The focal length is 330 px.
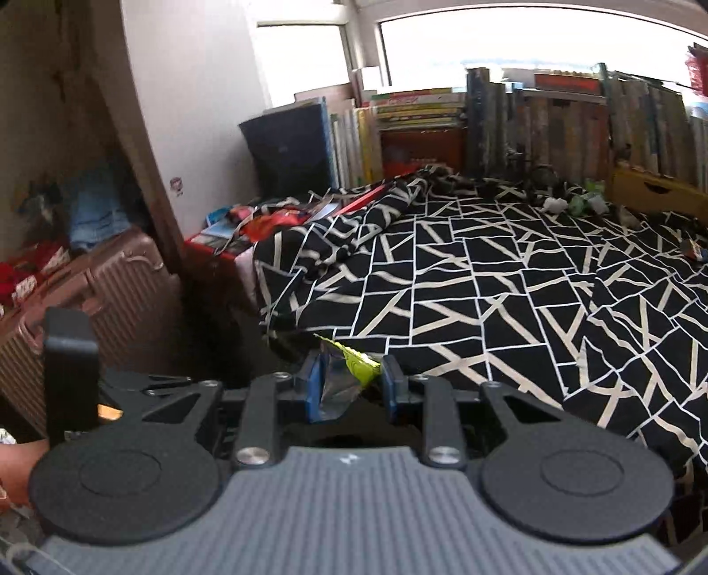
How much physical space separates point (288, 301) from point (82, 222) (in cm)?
55.4

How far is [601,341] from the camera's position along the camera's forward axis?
0.293m

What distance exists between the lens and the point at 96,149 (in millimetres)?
687

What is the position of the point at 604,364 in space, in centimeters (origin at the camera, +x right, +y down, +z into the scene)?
(27.4, 8.9, 26.8)

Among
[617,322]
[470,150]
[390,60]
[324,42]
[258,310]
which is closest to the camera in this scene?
[617,322]

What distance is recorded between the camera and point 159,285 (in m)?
0.584

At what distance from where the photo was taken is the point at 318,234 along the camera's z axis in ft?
1.719

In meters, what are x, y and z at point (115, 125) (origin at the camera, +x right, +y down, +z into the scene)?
(-0.519, -0.347, 0.533)

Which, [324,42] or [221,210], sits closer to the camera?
[221,210]

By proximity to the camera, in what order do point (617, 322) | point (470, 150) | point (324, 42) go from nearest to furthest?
point (617, 322)
point (470, 150)
point (324, 42)

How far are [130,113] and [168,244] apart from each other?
32.2 cm

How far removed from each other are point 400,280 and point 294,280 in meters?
0.151

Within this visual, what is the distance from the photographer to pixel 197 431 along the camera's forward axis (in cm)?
6.2

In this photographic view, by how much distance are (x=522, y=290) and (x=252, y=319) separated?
1.483 feet

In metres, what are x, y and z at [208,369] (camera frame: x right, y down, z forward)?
(-0.338, 0.210, 0.721)

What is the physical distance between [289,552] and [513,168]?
0.836m

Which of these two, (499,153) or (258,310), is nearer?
(258,310)

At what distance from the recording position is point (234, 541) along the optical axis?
0.035 m

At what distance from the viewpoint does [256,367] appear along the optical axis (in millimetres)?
741

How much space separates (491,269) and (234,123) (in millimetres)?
622

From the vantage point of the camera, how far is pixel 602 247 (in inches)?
17.31

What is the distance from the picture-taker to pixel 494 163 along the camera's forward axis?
2.345 feet

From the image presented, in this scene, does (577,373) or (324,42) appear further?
(324,42)
